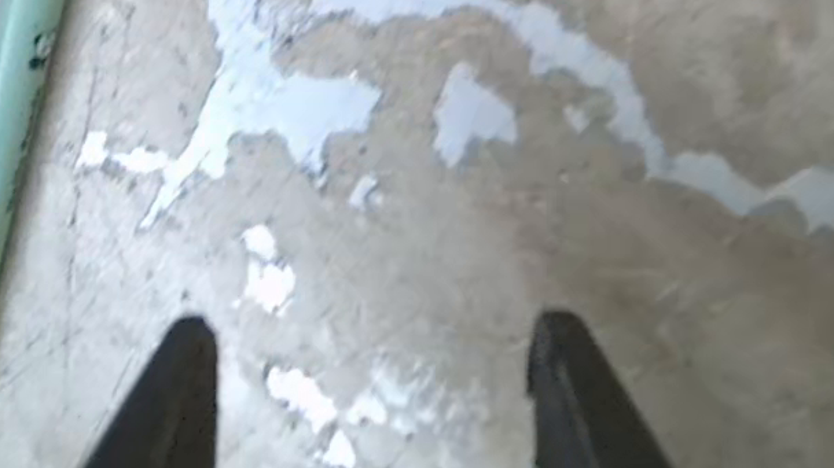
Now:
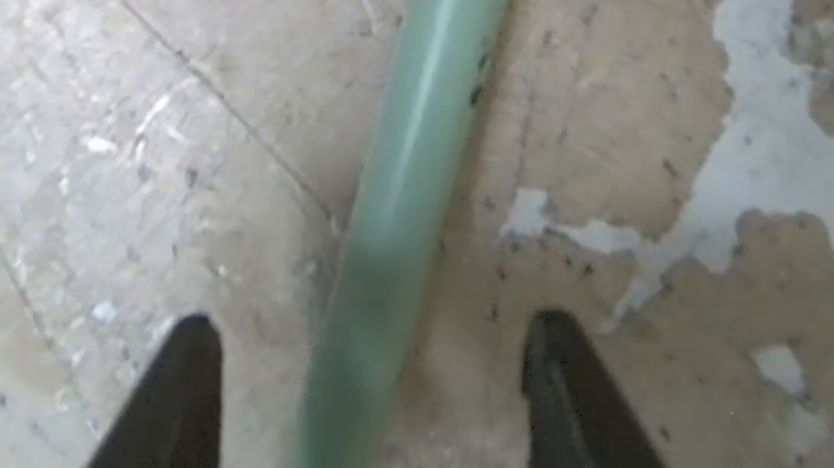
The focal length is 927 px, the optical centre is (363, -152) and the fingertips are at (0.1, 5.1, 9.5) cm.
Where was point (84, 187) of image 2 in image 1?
out of view
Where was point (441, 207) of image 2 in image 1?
[17, 142]
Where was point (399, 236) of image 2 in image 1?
out of view
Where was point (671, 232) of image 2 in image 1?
[186, 153]
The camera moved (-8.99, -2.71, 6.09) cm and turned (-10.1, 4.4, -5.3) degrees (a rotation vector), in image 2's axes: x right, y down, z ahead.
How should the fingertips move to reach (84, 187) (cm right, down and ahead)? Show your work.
Match in image 1: out of view, so can't triangulate
Depth ≈ 12.1 cm
Right of the camera ≈ -3.7 cm
Down from the camera ≈ 4.1 cm
From the fingertips = (right, down, depth) - fingertips = (-3.7, 4.1, 12.1) - (0.1, 5.1, 9.5) = (-3.8, -1.0, 2.6) cm
Between the fingers? no
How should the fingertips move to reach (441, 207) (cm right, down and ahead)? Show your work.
Match in image 1: (17, 142)
Lens distortion: small
Without the rotation = (17, 142) rotated by (10.1, -4.4, 5.3) degrees = (-71, -59)
Parallax in x = -71 - 441 = -512 px
Pixels from centre = -71 - 363 = -434 px
Depth = (focal length · move right - pixels from centre · move ahead) / parallax = (927 · (-8.99) - (-434) · 6.09) / (-512) = (-8333.73 - (-2643.06)) / (-512) = -5690.67 / (-512) = 11.1 cm
Right of the camera ≈ 0.9 cm
Down from the camera ≈ 4.0 cm
From the fingertips = (right, down, depth) - fingertips = (0.9, 4.0, 11.1) - (0.1, 5.1, 9.5) = (0.8, -1.1, 1.6) cm
Between the fingers? no
